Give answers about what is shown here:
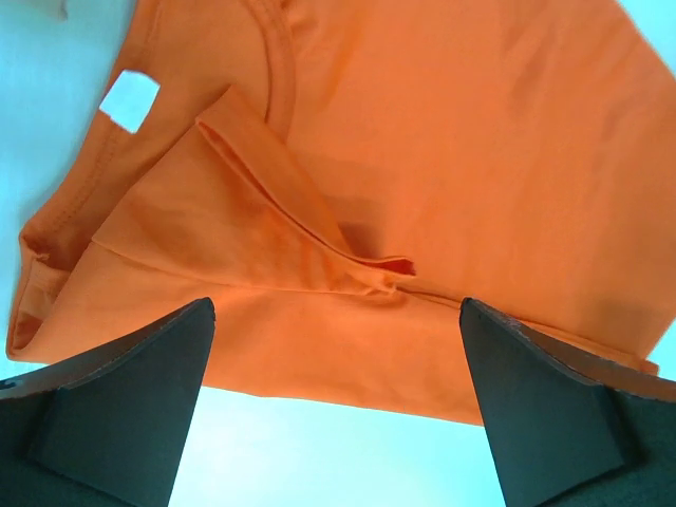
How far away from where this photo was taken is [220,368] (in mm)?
254

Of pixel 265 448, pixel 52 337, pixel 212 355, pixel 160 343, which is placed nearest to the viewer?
pixel 160 343

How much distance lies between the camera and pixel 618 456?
0.066m

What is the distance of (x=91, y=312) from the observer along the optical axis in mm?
202

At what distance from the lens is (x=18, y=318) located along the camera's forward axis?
0.668ft

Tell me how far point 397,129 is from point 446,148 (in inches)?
1.58

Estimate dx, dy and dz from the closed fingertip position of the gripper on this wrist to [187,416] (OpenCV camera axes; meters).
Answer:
(-0.044, 0.028, -0.024)

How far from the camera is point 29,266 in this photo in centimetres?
19.6

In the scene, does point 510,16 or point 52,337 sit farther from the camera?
point 510,16

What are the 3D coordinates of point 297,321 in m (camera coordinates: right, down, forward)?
(-0.027, 0.036, 0.271)

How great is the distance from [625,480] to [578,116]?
0.320 m

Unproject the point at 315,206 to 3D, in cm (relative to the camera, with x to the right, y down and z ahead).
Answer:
(-1.4, -3.4, 24.1)

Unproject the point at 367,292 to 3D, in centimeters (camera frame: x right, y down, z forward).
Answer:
(1.8, 1.7, 27.3)

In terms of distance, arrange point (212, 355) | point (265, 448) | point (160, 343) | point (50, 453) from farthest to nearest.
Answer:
point (265, 448)
point (212, 355)
point (160, 343)
point (50, 453)

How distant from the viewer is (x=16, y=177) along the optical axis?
19.2 cm

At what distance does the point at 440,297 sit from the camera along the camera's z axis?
317 millimetres

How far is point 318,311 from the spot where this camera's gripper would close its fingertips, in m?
0.127

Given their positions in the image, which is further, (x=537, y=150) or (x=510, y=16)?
(x=537, y=150)

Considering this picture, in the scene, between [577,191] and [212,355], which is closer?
[212,355]

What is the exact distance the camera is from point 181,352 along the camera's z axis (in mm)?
120

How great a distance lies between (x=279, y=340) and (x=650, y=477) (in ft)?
0.741

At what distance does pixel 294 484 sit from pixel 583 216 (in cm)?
32.2

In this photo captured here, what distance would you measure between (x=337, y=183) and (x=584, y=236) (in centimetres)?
23.9

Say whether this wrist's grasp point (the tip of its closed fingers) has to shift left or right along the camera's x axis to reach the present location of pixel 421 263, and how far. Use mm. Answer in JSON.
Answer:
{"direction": "right", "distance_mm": 61}

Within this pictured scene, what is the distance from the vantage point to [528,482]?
9.7 centimetres

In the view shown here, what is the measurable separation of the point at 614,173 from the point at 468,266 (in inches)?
6.28

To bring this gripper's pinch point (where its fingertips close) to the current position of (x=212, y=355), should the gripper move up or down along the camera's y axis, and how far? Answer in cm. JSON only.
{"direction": "down", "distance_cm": 3.6}
